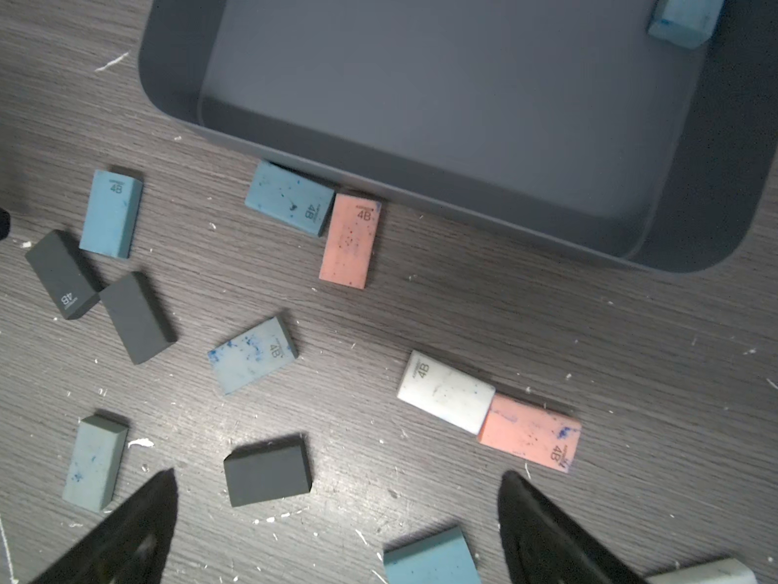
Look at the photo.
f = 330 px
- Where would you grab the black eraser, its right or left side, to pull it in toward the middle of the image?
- right
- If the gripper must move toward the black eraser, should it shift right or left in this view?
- left
